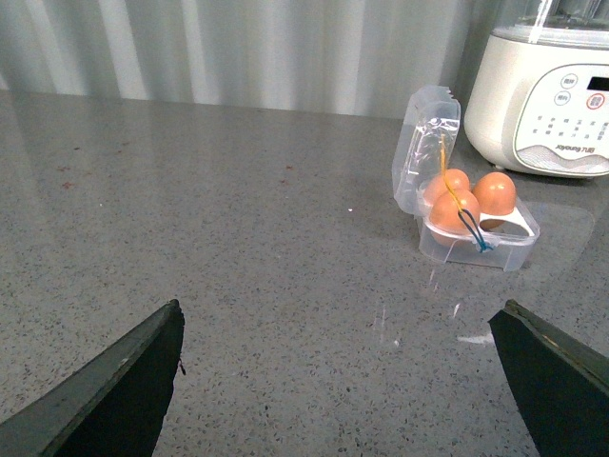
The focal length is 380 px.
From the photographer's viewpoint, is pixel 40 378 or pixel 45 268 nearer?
pixel 40 378

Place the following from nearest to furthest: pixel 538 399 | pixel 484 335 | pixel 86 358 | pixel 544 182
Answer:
1. pixel 538 399
2. pixel 86 358
3. pixel 484 335
4. pixel 544 182

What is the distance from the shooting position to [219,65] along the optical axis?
2.380 ft

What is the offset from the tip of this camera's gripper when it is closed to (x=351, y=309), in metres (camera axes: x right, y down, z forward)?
(0.027, 0.036, 0.187)

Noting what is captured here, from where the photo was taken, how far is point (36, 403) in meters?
0.064

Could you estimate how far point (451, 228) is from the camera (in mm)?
327

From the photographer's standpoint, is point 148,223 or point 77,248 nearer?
point 77,248

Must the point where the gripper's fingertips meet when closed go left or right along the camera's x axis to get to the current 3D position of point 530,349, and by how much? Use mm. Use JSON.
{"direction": "right", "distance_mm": 43}

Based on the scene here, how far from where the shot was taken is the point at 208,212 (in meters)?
0.400

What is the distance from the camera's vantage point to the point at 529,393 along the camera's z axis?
0.087 meters

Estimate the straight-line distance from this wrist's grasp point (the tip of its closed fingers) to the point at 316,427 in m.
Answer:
0.138

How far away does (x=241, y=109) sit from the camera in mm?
747

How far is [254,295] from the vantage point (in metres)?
0.297

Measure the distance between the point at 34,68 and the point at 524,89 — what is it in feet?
2.910

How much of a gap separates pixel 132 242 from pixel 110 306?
8.4 centimetres

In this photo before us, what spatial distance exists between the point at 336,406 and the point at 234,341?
8.0 cm

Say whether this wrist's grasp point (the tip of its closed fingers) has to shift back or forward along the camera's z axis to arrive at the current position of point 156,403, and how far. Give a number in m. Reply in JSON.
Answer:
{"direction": "back", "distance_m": 0.017}

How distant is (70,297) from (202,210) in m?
0.154

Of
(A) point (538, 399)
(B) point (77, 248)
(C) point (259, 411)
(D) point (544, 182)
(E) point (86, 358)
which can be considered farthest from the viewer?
(D) point (544, 182)

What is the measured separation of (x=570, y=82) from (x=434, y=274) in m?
0.304

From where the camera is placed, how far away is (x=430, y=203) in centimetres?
35.0

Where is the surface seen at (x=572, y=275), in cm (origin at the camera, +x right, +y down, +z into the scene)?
(24.2, 3.7, 33.9)

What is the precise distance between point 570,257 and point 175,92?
28.35 inches

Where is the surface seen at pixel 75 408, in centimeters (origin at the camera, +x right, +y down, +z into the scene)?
(-3.8, 2.9, 6.3)

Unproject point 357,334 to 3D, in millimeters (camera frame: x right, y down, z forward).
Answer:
(38, 71, 268)

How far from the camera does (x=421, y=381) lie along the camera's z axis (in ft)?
0.781

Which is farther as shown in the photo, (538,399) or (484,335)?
(484,335)
